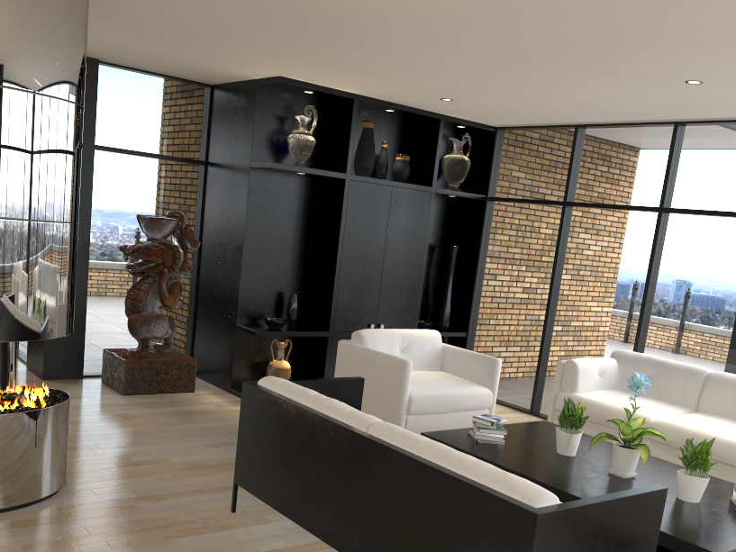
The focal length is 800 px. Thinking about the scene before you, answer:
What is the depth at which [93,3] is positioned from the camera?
485 cm

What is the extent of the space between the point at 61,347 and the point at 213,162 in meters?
2.17

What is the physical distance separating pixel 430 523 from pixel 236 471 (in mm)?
1535

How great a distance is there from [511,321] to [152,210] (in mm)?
3637

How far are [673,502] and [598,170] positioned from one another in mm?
3803

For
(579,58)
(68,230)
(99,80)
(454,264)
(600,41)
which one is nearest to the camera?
(68,230)

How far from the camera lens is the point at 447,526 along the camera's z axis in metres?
2.98

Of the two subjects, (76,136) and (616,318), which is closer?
(76,136)

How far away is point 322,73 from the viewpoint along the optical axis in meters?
6.34

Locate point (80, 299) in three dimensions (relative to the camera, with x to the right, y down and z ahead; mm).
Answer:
(-2516, 204, 6917)

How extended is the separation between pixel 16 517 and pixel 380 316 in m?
4.31

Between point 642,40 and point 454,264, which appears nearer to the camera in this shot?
point 642,40

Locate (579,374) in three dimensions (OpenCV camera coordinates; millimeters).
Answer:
(1664, 774, 6256)

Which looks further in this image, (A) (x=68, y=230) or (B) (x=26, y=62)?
(A) (x=68, y=230)

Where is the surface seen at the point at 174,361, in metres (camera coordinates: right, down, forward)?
(-1.68, 0.74, 6.83)

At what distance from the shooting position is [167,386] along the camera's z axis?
6816mm

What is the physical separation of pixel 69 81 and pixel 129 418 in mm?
2808

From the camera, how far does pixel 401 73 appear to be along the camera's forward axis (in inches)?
236

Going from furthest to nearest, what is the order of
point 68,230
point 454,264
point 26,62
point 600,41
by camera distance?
point 454,264 > point 600,41 > point 68,230 > point 26,62

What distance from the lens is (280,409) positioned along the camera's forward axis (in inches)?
154

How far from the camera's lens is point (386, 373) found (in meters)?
5.66

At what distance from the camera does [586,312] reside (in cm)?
735

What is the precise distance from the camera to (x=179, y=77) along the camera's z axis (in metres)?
7.35
